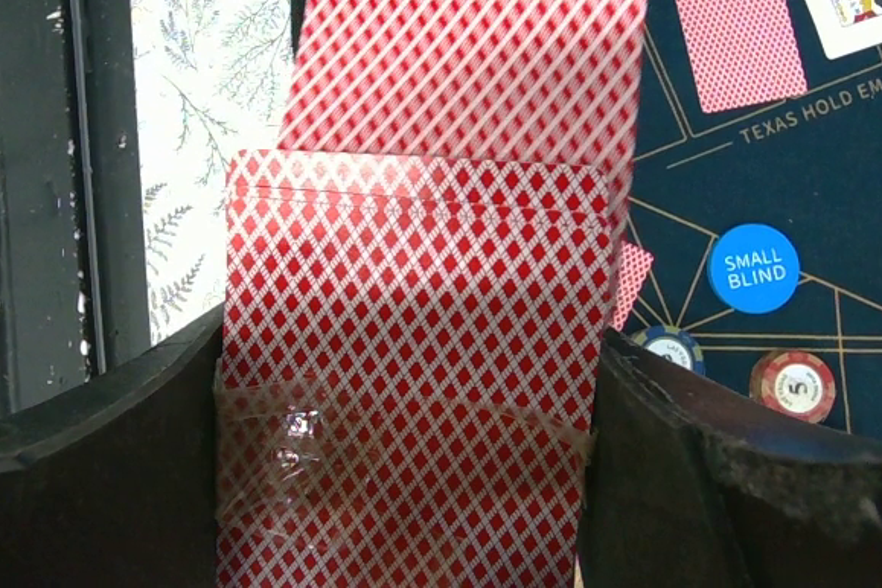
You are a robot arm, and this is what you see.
[request] Looking at this photo, what's the depth of the chip near (792, 381)?
A) 354 mm B) 165 mm C) 242 mm
[reply] A
[request] Does a 30 mm opening suffice to grasp the blue button across its width?
A) No B) Yes
[reply] A
[request] Between the blue button near (753, 256) and the chip near (792, 381), what's the distance?
A) 121 mm B) 70 mm
[reply] B
